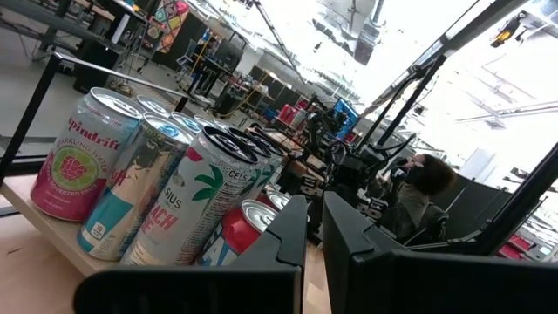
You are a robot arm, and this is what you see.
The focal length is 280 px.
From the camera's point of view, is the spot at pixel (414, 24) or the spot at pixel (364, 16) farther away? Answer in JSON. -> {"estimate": "spot at pixel (364, 16)"}
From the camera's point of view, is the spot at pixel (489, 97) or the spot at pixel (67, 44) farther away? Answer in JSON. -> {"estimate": "spot at pixel (489, 97)"}
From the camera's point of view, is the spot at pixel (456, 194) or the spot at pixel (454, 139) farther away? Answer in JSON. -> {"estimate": "spot at pixel (454, 139)"}
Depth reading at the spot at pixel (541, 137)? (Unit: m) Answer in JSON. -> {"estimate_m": 3.98}
